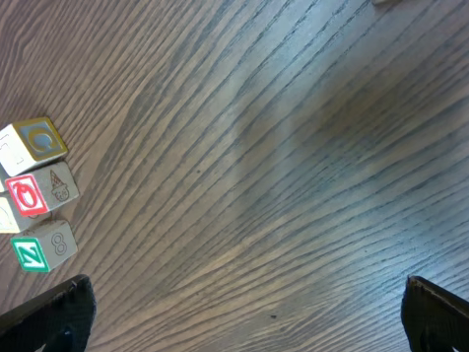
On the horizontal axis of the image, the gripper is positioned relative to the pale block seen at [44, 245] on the right.
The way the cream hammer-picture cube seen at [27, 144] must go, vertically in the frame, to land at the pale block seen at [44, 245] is down.
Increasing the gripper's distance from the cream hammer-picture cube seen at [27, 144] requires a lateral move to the right.
